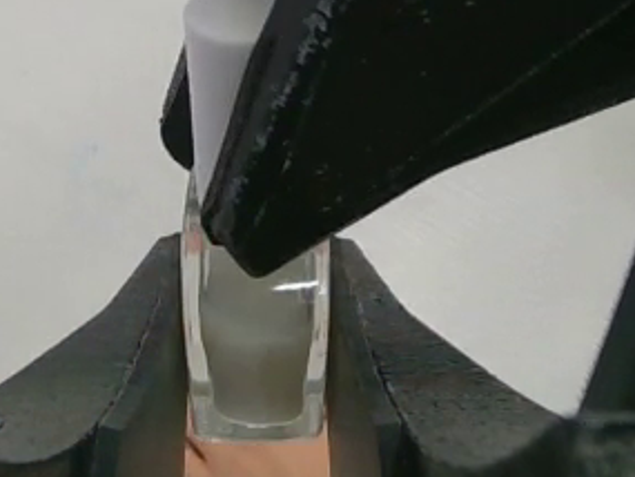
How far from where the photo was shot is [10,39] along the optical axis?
0.524 meters

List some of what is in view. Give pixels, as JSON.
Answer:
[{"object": "small clear bottle", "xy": [255, 364]}]

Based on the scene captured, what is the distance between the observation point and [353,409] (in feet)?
0.332

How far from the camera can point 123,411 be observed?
8.0cm

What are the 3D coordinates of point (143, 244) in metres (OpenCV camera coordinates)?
(-0.095, 0.003, 0.474)

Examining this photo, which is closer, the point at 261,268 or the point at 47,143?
the point at 261,268

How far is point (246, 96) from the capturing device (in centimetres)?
10.5

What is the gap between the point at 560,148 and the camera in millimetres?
559

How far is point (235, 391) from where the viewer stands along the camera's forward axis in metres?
0.132

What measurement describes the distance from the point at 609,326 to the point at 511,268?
0.204 feet

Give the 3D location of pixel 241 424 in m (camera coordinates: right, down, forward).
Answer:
(-0.012, 0.028, 0.137)

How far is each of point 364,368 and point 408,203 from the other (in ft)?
1.401

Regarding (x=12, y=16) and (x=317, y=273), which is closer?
(x=317, y=273)

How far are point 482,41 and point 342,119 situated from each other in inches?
0.75

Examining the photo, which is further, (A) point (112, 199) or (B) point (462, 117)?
(A) point (112, 199)

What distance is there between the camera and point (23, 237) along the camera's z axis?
0.462 meters

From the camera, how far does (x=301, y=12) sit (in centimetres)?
9.3

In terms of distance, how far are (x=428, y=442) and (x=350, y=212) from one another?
4.8 cm
